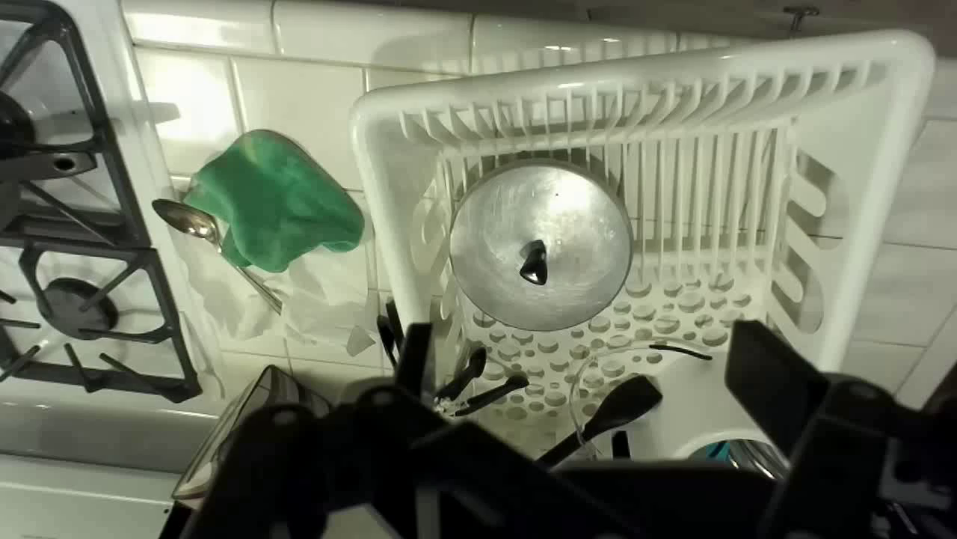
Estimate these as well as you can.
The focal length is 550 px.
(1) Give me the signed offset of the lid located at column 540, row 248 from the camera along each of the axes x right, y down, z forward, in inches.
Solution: 1.9, -0.8, 17.8
